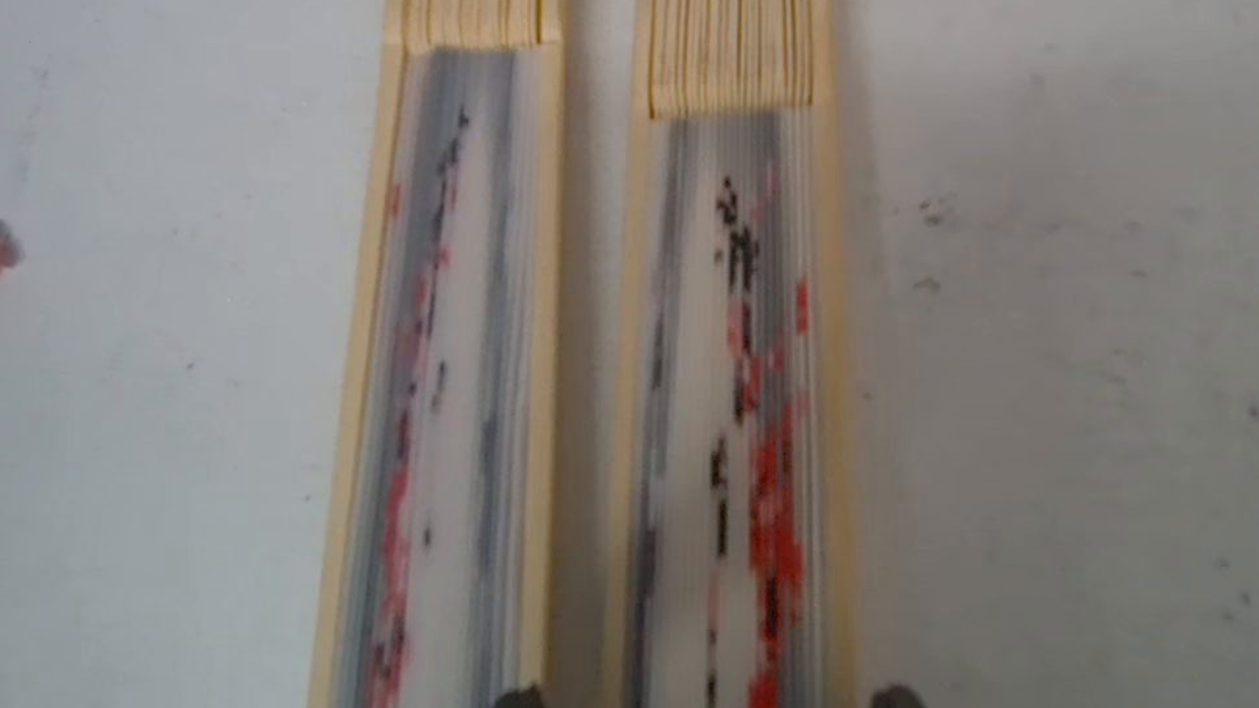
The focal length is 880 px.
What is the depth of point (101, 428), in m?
0.13
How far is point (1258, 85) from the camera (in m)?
0.11
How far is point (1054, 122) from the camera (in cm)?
11.7
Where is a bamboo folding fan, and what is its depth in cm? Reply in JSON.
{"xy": [435, 598], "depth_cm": 11.0}
